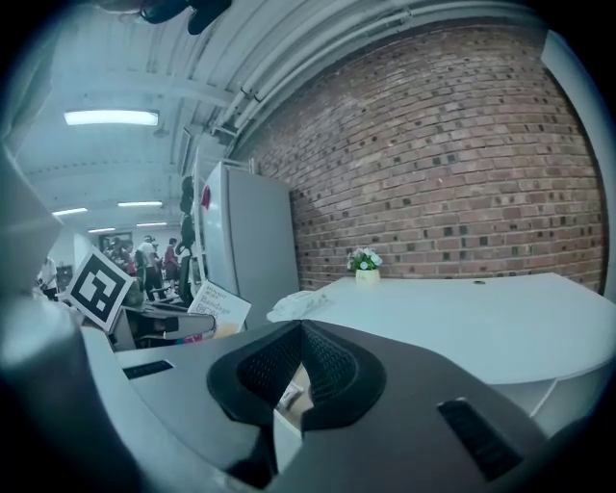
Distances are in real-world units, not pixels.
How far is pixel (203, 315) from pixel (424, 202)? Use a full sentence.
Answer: The vector from pixel (203, 315) to pixel (424, 202) has a length of 0.893 metres.
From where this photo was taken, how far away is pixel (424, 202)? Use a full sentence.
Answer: Pixel (424, 202) sits 0.582 metres from the camera.
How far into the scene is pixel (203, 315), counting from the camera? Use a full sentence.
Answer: From the viewpoint of this photo, pixel (203, 315) is 0.176 metres away.
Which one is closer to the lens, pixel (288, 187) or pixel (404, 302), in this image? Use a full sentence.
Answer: Of pixel (288, 187) and pixel (404, 302), the camera is closer to pixel (404, 302).
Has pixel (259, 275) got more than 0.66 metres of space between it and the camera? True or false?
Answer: True.
